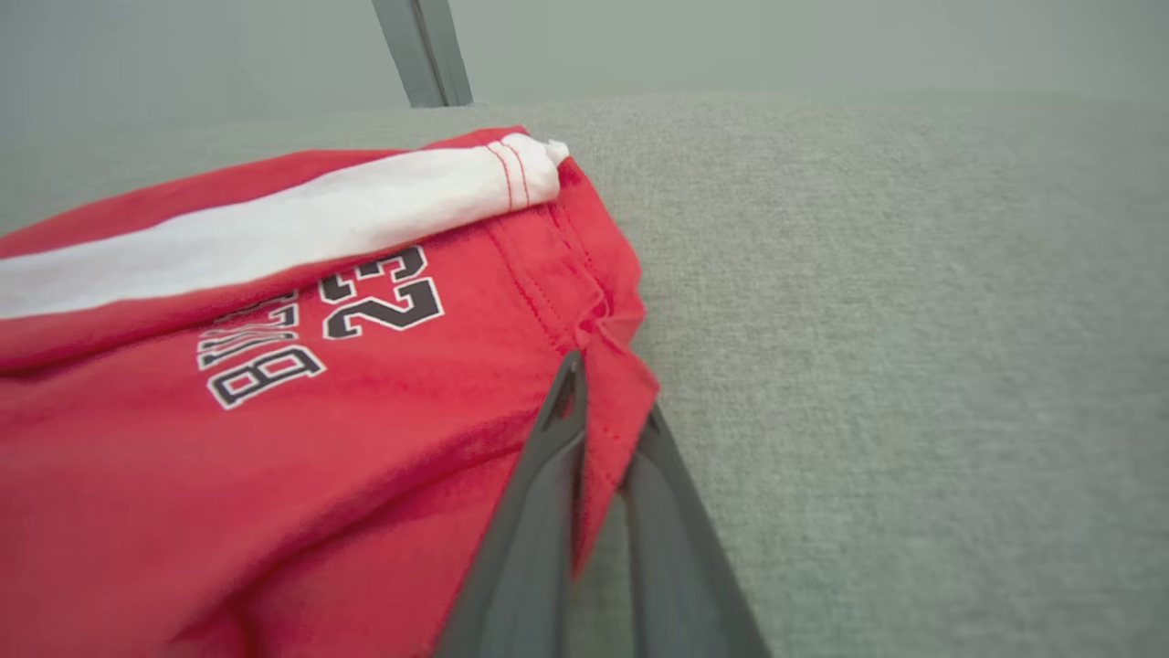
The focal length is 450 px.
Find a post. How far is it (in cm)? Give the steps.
Location: (425, 51)
Opposite edges: (393, 59), (457, 43)
Apparent span = √((457 − 393)² + (59 − 43)²) = 66 px
True span ≈ 7.5 cm
Depth = focal length × true span ÷ apparent span = 450 × 7.5 ÷ 66 = 51.1 cm
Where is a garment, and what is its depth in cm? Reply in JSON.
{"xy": [274, 365], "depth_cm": 11.3}
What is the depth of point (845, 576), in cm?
8.6
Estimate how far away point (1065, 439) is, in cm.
10.0
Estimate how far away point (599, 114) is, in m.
0.219
